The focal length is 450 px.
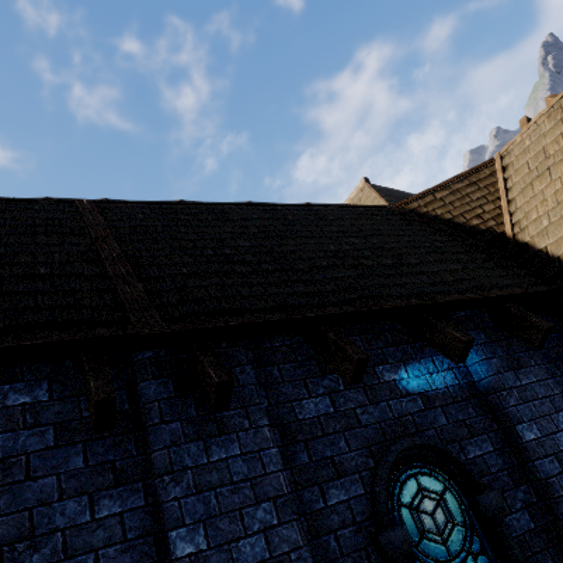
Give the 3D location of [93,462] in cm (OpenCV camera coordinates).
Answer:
(-144, 138, 325)

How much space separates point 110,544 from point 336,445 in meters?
2.12

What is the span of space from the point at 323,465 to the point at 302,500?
15.0 inches

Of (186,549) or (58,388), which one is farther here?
(58,388)

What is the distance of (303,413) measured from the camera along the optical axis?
168 inches

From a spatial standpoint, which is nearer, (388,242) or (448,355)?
(448,355)

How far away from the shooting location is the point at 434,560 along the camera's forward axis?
4.07 meters

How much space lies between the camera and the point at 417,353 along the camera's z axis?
17.5ft

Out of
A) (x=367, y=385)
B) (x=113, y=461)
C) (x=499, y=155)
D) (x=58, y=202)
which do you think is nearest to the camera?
(x=113, y=461)

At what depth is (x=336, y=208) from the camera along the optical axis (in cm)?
856

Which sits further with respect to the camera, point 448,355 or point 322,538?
point 448,355

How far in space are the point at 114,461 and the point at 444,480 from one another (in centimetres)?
318

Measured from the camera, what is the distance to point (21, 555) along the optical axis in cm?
277

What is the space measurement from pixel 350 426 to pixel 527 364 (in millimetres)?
2614

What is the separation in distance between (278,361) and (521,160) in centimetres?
636

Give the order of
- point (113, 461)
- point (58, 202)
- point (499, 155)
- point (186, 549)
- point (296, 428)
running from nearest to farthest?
point (186, 549)
point (113, 461)
point (296, 428)
point (58, 202)
point (499, 155)

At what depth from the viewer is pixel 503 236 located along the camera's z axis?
25.3 feet

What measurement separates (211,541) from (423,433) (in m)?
2.53

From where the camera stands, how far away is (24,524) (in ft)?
9.39

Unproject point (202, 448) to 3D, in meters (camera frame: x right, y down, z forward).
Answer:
(-0.63, 1.32, 3.46)

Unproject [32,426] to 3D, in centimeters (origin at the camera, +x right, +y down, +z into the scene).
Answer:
(-189, 110, 320)

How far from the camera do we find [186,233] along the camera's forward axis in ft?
19.1

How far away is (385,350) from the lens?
16.9ft
